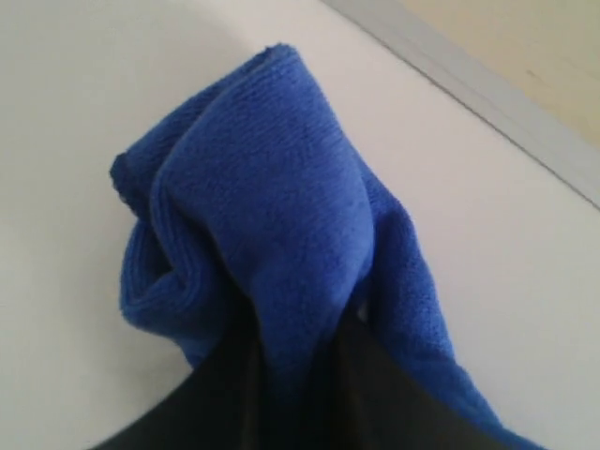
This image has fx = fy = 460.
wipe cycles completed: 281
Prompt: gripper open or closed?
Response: Can't tell, too dark and blurry

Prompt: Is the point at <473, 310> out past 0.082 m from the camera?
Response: yes

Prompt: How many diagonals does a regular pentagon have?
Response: A regular pentagon has five diagonals.

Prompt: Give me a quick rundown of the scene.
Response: A crumpled blue cloth lies across a smooth white surface. A grey strip runs diagonally through the upper right, with a beige area beyond it. The bottom centre is dark and blurry.

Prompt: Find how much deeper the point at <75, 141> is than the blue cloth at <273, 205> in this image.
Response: 0.048 m

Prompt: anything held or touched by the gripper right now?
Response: It looks to be at the blue cloth, but the dark blur there makes a firm grip hard to confirm.

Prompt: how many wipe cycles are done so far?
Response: 281 cycles

